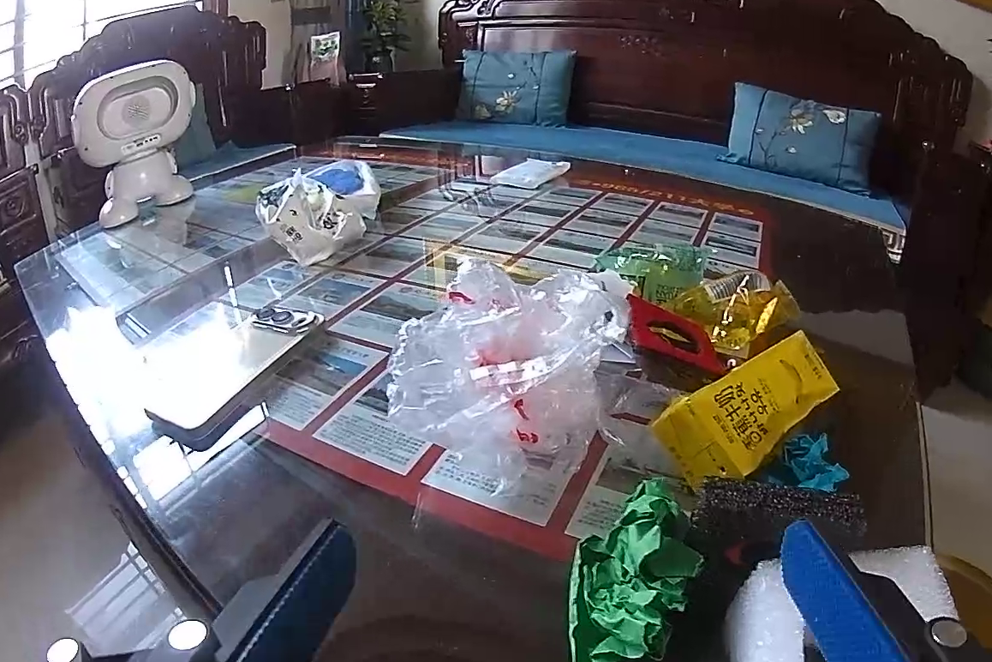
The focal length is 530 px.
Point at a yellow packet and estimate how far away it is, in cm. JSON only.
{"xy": [726, 427], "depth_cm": 25.3}
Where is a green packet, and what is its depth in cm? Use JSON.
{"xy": [660, 273], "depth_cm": 43.8}
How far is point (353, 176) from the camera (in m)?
0.66
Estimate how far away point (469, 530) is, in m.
0.25
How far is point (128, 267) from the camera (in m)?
0.51
